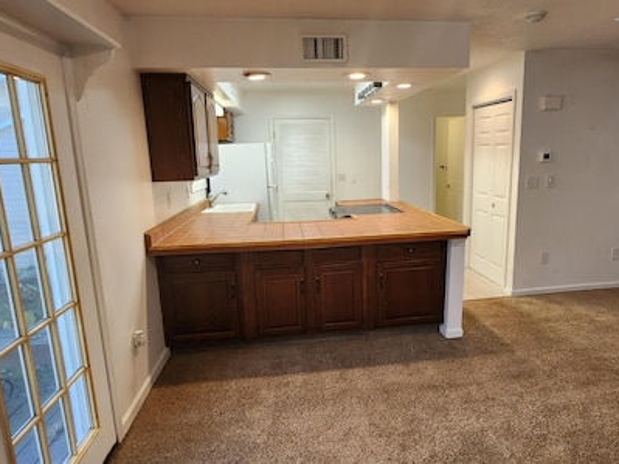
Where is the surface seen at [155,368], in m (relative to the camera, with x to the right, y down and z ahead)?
(-0.95, 0.85, 2.63)

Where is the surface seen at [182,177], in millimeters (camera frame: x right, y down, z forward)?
(-818, -353, 2743)

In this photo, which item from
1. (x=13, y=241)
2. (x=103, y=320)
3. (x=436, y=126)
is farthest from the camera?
(x=436, y=126)

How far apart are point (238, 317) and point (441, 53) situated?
2246 millimetres

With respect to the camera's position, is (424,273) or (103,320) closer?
(103,320)

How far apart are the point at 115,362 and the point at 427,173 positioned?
16.5 feet

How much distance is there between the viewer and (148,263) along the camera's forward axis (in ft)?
8.64

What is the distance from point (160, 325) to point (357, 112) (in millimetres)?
4351

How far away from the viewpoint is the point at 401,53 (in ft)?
8.65

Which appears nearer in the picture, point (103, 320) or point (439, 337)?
point (103, 320)

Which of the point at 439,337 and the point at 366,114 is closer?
the point at 439,337

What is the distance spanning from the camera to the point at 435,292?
2975mm

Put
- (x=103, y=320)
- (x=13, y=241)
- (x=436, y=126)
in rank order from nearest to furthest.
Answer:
(x=13, y=241)
(x=103, y=320)
(x=436, y=126)

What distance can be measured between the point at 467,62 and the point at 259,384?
247cm

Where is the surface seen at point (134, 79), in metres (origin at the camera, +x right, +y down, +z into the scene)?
(-1.04, -0.91, 2.54)

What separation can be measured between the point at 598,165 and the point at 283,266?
313 cm

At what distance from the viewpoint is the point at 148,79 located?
104 inches

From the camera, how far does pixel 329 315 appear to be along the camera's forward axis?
296 centimetres

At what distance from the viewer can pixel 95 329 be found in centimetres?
190

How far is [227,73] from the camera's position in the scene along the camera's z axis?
2.84 m

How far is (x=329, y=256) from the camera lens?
2.86 m

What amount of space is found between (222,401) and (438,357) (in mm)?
1396

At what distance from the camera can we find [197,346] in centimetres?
299
